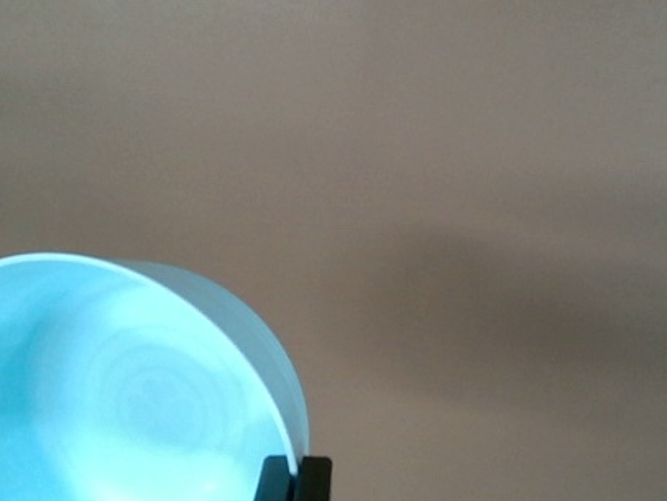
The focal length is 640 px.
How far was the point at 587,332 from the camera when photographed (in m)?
0.457

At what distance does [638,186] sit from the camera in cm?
42.2

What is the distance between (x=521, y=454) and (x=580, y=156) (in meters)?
0.234

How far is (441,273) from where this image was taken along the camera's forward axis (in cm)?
46.2

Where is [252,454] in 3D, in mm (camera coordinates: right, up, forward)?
(-25, -63, 197)

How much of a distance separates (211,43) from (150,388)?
304mm

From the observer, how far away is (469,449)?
1.639 feet

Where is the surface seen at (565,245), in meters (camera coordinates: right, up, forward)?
(0.162, 0.003, 0.441)

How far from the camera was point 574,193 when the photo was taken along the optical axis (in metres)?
0.430

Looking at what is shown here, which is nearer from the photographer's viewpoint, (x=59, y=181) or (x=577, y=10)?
(x=577, y=10)

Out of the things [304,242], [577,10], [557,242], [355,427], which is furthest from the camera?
[355,427]

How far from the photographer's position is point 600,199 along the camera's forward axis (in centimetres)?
42.9

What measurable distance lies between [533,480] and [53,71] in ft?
1.573

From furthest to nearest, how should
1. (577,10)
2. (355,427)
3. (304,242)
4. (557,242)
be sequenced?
(355,427) > (304,242) > (557,242) > (577,10)

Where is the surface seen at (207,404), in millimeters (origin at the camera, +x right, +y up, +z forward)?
(-39, -48, 199)

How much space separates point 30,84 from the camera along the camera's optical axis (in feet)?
1.540

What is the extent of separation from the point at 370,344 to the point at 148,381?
0.302 m

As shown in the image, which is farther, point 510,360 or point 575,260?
point 510,360

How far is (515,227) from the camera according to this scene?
0.443 metres

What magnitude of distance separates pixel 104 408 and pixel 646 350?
1.284ft

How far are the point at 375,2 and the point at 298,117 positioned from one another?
0.299 feet

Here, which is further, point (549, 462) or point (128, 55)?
point (549, 462)

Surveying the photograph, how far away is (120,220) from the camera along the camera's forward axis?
0.490m
